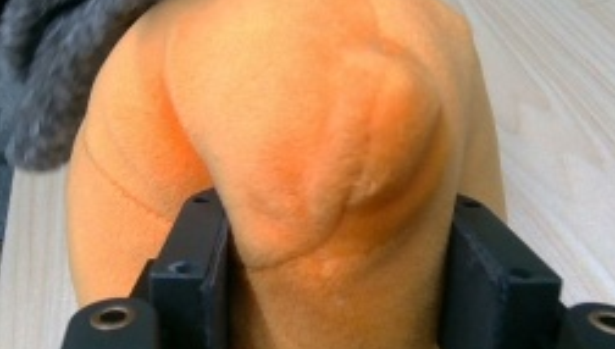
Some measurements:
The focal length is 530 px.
the point at (223, 196) z distance from camera (m)	0.083
viewer distance to the point at (357, 313) (m)	0.081
the point at (289, 137) camera range (m)	0.077
camera range to the point at (281, 184) (m)	0.077
sensor-to-point at (306, 184) distance (m)	0.076
depth order the point at (35, 179) vs the point at (403, 172) - farther	point at (35, 179)
